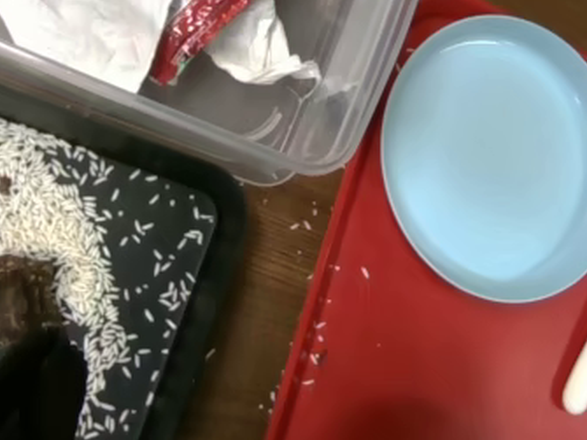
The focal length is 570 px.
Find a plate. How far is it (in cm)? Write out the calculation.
Location: (502, 128)
Endpoints: (503, 16), (503, 300)
Span in the image = 300 - 16 = 284 px
Actual span: about 18.4 cm
Distance from the camera = focal length * actual span / span in the image = 570 * 18.4 / 284 = 36.9 cm
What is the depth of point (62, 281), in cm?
28.3
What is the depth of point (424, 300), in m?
0.350
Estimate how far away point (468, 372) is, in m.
0.353
